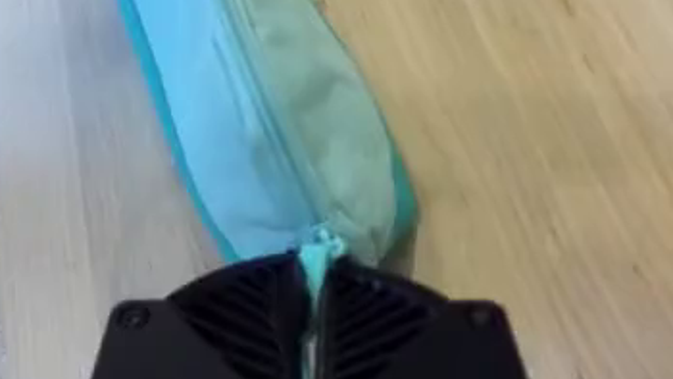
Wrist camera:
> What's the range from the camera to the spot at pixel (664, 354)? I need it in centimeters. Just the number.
25.7
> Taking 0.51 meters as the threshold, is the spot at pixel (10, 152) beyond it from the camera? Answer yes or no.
no
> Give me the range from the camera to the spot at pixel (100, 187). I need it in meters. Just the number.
0.328
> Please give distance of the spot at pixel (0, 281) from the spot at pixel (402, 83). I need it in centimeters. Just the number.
20.6
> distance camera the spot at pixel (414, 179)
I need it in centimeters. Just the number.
30.2
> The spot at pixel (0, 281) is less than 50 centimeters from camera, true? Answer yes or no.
yes
